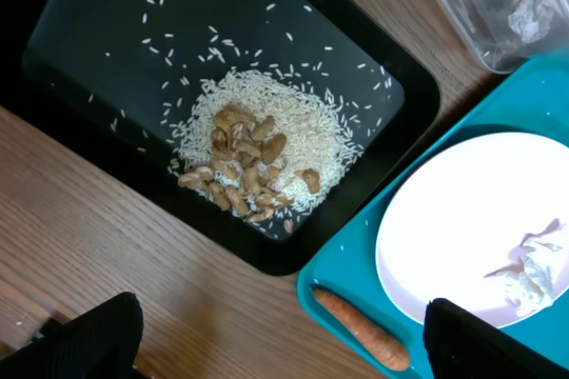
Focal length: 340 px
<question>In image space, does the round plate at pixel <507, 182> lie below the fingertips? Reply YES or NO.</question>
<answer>NO</answer>
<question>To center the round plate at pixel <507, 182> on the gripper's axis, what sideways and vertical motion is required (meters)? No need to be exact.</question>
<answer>0.19 m right, 0.05 m down</answer>
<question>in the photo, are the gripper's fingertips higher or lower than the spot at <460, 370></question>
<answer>Higher</answer>
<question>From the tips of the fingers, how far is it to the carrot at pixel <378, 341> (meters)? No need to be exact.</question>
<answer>Roughly 0.26 m</answer>
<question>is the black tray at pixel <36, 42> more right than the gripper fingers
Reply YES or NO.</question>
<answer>NO</answer>
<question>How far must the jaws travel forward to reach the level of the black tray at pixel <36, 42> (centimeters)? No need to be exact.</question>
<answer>Roughly 20 cm</answer>
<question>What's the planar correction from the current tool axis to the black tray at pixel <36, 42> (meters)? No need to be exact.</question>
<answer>0.18 m left, 0.06 m up</answer>
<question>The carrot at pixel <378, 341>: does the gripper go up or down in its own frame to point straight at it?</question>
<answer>Down</answer>
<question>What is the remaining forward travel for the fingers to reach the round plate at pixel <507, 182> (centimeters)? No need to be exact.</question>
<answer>Roughly 19 cm</answer>
